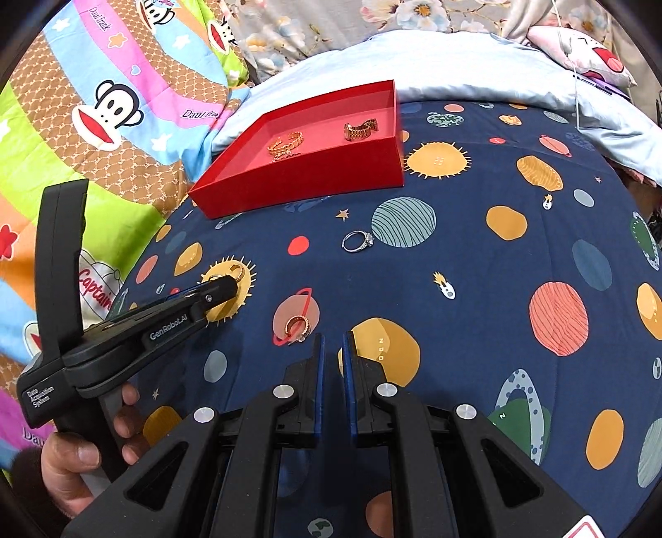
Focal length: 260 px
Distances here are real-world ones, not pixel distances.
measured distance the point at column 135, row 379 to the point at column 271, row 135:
17.2 inches
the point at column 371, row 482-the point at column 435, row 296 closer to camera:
The point at column 371, row 482
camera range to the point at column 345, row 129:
11.6 inches
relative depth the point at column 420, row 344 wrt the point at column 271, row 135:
-10.9 inches
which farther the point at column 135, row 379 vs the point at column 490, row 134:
The point at column 490, row 134
